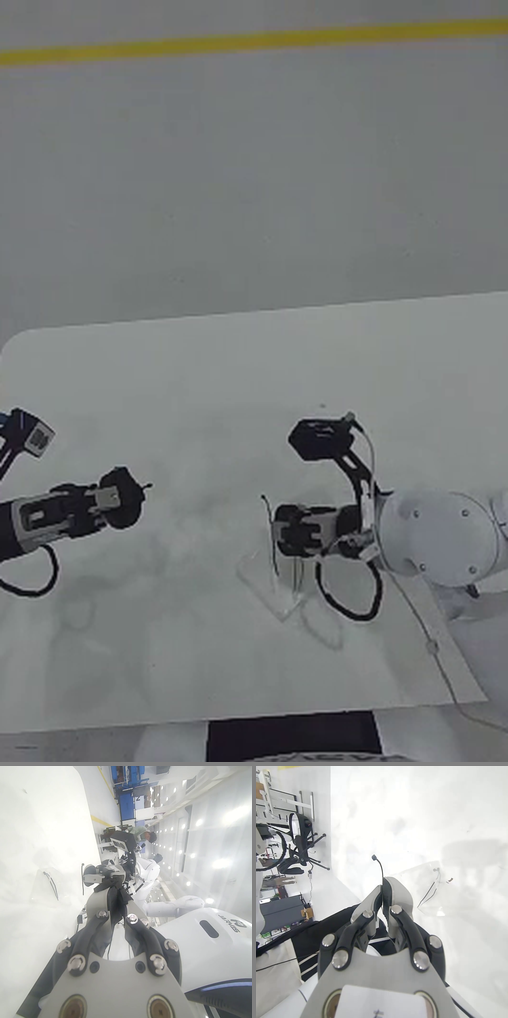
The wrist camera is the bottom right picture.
camera-to-spot at x=418, y=879 distance: 21.9 cm
distance between the spot at x=412, y=922 and the spot at x=324, y=841: 251.0 cm
viewer distance to the spot at x=497, y=894: 14.8 cm
depth of the spot at x=494, y=797: 12.3 cm
distance from the spot at x=497, y=894 to the spot at x=332, y=898: 268.3 cm
the spot at x=412, y=922 camera depth: 8.0 cm
straight-line distance the spot at x=418, y=879 to the spot at x=494, y=797: 14.9 cm
far object the spot at x=345, y=795 vs the spot at x=332, y=898: The spot at x=332, y=898
